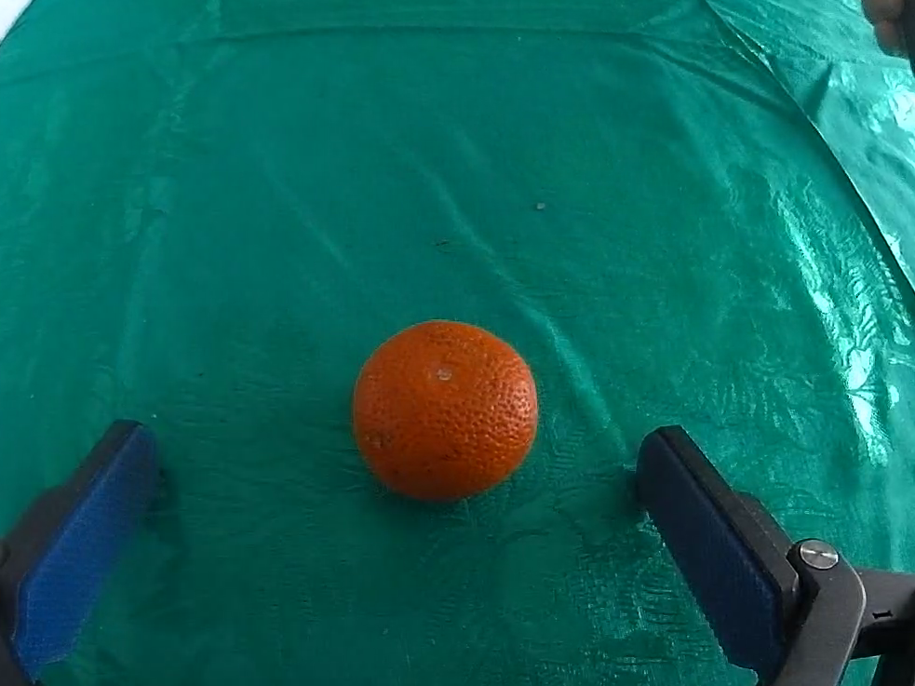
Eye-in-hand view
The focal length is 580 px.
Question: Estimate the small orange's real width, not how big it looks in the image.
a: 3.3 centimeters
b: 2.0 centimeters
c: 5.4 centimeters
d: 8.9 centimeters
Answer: a: 3.3 centimeters

